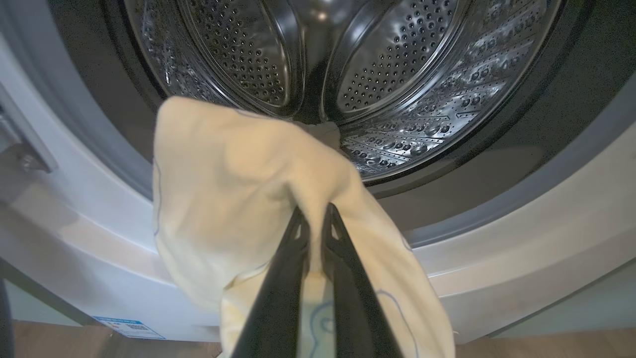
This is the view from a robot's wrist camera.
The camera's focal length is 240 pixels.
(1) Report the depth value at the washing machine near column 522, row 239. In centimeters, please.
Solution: 20.8 centimeters
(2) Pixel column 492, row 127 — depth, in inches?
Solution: 7.8 inches
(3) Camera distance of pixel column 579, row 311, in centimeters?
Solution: 34.9 centimeters
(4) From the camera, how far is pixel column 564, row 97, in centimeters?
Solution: 14.7 centimeters
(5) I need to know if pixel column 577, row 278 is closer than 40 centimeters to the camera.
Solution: Yes
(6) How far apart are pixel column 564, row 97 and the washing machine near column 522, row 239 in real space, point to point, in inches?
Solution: 4.9 inches
